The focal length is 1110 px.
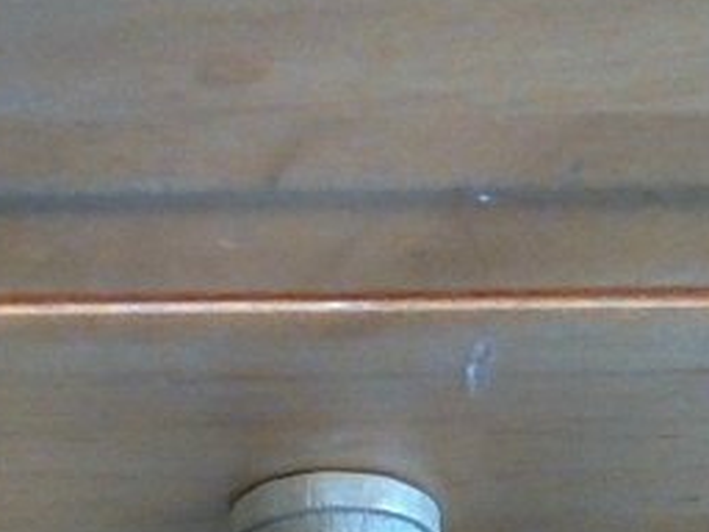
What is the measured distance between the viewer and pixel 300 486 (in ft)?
0.284

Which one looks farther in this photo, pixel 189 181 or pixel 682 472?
pixel 682 472

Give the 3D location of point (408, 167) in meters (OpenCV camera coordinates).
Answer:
(0.003, -0.006, 0.064)

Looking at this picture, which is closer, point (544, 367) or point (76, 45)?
point (76, 45)

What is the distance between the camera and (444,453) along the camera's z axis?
0.087m

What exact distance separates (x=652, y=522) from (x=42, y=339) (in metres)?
0.057

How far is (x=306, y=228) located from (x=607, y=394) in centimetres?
2.9

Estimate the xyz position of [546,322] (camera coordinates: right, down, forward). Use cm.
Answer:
(1.3, 0.4, 7.5)

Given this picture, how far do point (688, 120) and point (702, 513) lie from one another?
0.158 feet

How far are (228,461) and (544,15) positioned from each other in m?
0.045

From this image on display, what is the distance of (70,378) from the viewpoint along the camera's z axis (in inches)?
3.01

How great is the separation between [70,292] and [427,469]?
34 mm

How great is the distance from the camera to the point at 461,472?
0.090 m

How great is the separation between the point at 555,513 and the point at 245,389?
0.034 meters

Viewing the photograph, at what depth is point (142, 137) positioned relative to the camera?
0.201 feet

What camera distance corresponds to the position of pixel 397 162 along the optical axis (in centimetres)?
6.4

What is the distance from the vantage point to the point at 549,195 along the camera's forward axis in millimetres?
67

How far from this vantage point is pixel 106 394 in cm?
7.8

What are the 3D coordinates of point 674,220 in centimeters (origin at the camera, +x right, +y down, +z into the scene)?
(1.9, -0.3, 6.9)

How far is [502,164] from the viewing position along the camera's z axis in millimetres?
65
